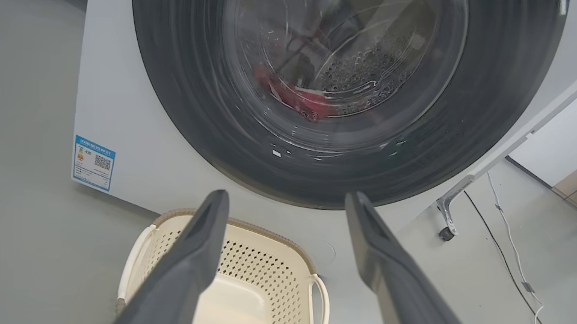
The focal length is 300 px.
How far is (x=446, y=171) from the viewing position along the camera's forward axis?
39.3 centimetres

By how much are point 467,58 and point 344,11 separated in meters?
0.163

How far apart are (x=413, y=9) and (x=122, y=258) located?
0.546 m

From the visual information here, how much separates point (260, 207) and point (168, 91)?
0.252m

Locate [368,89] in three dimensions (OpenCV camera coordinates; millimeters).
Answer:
(119, -108, 435)

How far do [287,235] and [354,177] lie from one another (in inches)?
8.55

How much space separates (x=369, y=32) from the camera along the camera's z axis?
387 millimetres

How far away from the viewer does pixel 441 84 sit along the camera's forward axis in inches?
15.05

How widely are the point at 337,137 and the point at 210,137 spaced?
186 millimetres

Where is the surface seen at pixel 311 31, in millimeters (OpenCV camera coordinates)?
(31, -174, 392)

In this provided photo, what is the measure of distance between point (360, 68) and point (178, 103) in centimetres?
25.7

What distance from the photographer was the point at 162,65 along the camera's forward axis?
0.368 metres

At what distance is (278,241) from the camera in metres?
0.493

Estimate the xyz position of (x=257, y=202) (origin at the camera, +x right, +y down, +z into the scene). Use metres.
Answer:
(-0.055, 0.074, 0.527)

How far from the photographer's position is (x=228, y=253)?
0.512 metres

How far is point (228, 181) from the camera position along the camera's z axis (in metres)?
0.502

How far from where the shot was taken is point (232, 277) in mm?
532

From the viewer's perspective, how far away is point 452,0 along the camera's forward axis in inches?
13.27
